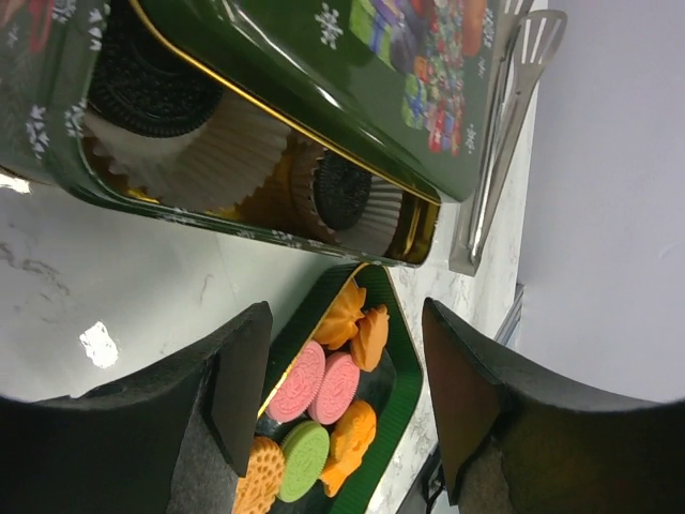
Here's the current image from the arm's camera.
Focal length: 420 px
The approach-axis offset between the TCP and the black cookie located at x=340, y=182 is 6.8 cm.
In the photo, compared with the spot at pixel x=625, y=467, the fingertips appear higher.
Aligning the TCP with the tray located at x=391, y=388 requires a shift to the right.
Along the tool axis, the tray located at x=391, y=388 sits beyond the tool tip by 5.7 cm.
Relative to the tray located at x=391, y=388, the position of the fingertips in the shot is higher.
